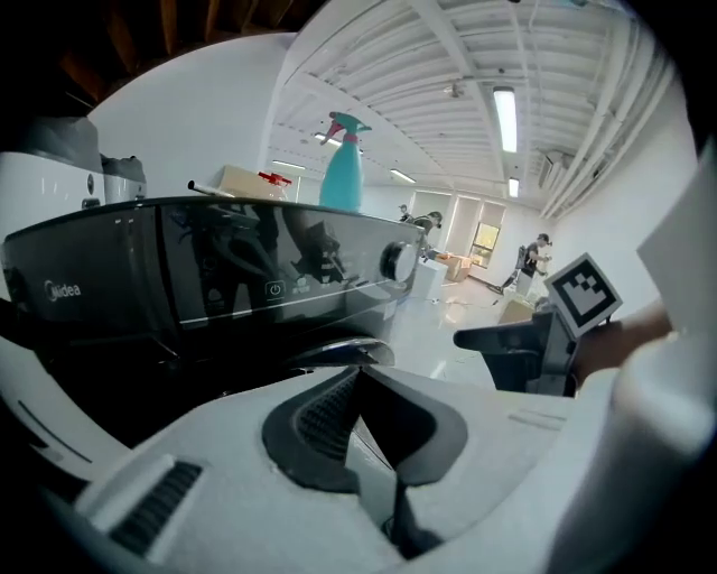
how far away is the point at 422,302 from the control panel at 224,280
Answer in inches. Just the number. 110.6
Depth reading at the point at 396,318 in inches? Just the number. 13.9
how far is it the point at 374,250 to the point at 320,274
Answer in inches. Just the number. 3.3
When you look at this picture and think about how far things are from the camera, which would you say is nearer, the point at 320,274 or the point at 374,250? point at 320,274
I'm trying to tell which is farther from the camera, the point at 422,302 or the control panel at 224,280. point at 422,302
